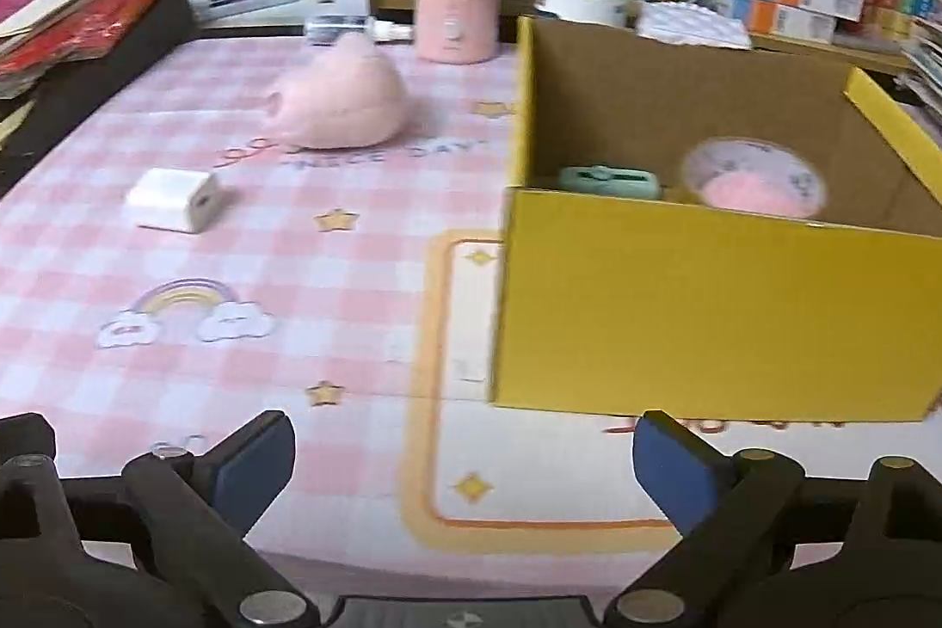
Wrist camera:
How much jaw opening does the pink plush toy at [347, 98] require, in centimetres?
9.9 cm

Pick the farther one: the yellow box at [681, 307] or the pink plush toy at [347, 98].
the pink plush toy

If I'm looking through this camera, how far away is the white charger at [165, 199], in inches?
14.9 in

